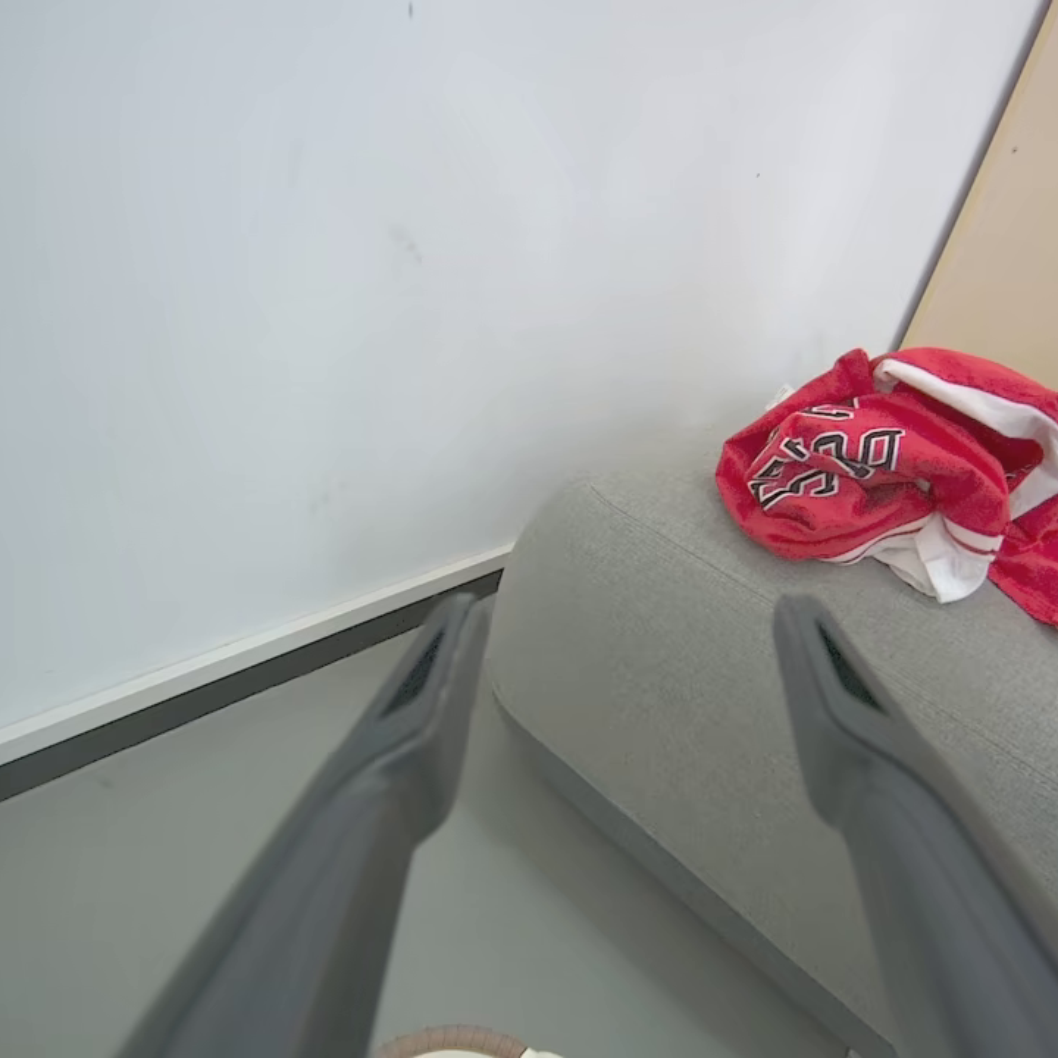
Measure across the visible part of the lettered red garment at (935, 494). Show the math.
Physical size ≈ 15.9 cm
Edges: (911, 584), (974, 357)
Size in the image = √((974 − 911)² + (584 − 357)²) = 236 px
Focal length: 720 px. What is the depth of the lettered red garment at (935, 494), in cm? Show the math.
Depth = focal length × physical size / size in the image = 720 × 15.9 / 236 = 48.5 cm
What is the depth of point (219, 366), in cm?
53.0
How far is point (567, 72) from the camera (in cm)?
62.8
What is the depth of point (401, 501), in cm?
75.4
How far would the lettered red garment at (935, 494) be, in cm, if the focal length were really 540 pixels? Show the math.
Depth = focal length × physical size / size in the image = 540 × 15.9 / 236 = 36.4 cm
